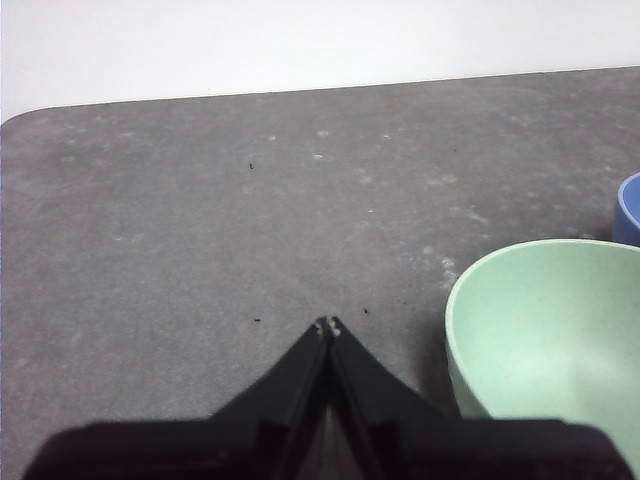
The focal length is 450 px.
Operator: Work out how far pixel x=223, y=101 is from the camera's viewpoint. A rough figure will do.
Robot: 73 centimetres
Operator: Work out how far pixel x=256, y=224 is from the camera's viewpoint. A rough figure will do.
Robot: 41 centimetres
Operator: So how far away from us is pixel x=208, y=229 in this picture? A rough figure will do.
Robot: 41 centimetres
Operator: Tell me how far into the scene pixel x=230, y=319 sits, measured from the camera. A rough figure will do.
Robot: 31 centimetres
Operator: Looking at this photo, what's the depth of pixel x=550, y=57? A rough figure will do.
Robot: 81 centimetres
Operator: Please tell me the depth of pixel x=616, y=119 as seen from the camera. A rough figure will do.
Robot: 61 centimetres
